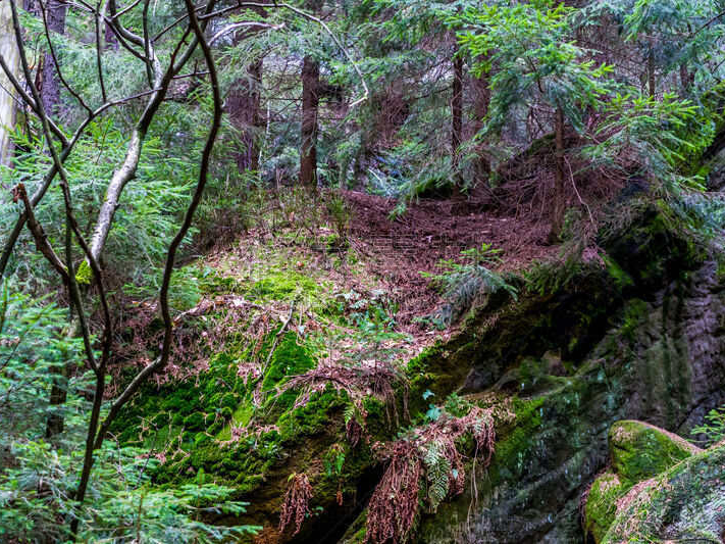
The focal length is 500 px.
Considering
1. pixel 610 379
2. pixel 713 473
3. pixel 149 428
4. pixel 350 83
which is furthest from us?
pixel 350 83

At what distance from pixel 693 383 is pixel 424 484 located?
12.5 feet

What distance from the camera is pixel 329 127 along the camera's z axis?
9.55 m

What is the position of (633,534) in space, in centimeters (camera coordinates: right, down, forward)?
(220, 213, 408)

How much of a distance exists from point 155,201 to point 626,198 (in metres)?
5.40

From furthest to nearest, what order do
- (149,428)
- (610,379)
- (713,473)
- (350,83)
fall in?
(350,83)
(610,379)
(149,428)
(713,473)

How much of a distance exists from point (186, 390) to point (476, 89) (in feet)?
20.0

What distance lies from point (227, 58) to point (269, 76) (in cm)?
161

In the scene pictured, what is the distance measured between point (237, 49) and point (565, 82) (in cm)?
491

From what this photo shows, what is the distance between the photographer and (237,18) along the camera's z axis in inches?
258

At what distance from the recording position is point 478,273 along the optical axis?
549 cm

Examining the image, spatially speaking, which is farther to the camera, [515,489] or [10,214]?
[515,489]

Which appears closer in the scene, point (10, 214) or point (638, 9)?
point (10, 214)

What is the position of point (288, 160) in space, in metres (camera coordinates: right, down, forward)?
(-1.84, -2.75, 12.39)

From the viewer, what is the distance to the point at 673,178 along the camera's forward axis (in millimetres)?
5166

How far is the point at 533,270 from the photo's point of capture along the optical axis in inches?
226

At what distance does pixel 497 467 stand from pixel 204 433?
9.49 feet

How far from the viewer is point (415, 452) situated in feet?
15.8

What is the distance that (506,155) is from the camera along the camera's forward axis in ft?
23.3

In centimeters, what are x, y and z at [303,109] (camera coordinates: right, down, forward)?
(-105, -288, 891)

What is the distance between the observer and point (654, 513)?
410cm

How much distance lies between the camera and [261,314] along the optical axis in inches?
218
